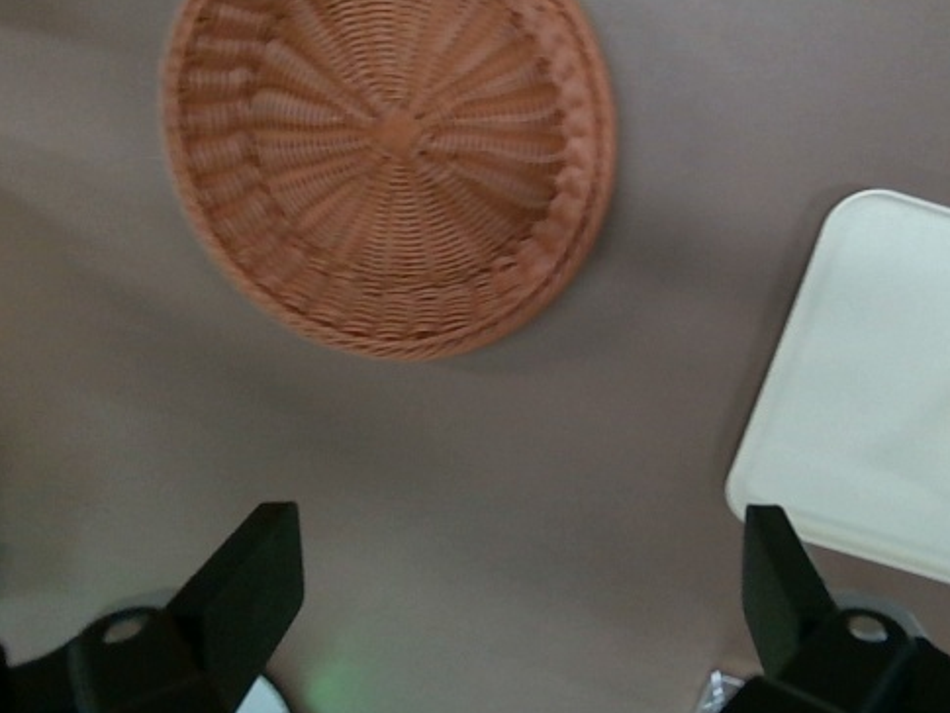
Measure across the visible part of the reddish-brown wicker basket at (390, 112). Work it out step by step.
Real size ≈ 28.8 cm
Edge pixels: (165, 122), (614, 122)
Size in pixels = 614 - 165 = 449 px
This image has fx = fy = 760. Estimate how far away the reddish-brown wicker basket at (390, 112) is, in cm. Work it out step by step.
Distance from the camera = focal length * real size / size in pixels = 760 * 28.8 / 449 = 48.7 cm
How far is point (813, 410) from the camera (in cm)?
55.0
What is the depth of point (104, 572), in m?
0.65
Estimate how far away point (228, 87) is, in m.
0.50
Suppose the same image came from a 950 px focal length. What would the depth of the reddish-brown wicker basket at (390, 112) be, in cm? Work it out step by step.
Distance from the camera = focal length * real size / size in pixels = 950 * 28.8 / 449 = 60.9 cm
